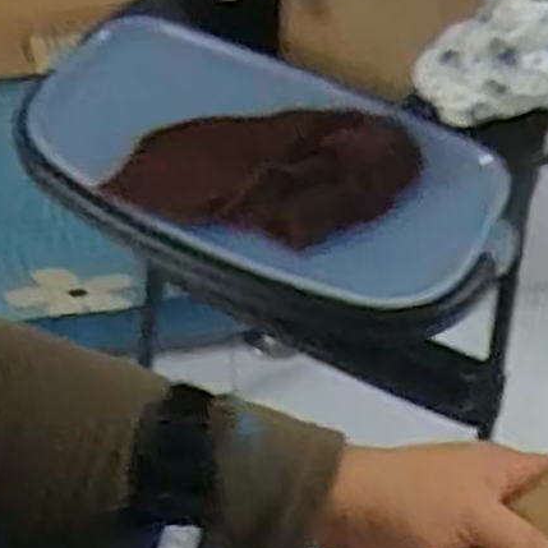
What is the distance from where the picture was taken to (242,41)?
37.86 inches

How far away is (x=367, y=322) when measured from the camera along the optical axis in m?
0.794

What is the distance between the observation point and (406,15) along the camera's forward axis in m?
0.895

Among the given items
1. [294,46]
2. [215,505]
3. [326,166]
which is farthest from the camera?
[294,46]

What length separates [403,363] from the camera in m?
1.101

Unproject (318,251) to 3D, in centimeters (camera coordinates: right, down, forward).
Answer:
(3.7, -1.9, 80.9)

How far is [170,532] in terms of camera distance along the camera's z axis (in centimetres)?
42.3

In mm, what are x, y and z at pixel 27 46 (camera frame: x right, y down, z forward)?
(-313, -291, 1300)

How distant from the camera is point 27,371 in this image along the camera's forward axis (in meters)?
0.425

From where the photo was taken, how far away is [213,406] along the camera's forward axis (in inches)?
17.90

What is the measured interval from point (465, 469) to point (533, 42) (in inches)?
17.51

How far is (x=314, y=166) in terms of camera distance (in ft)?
2.674

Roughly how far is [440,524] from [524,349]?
3.857ft

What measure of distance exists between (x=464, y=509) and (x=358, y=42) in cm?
59.7

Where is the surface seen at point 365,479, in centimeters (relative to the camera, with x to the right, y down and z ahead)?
(4.2, 9.4, 45.1)

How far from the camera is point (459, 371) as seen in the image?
1.085 meters

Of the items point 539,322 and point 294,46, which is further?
point 539,322

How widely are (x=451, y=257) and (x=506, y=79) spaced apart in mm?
163

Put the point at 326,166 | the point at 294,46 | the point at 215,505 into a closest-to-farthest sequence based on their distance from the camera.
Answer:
the point at 215,505 < the point at 326,166 < the point at 294,46

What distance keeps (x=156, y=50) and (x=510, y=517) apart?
58.8 cm

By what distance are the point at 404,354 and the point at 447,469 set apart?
64.2cm
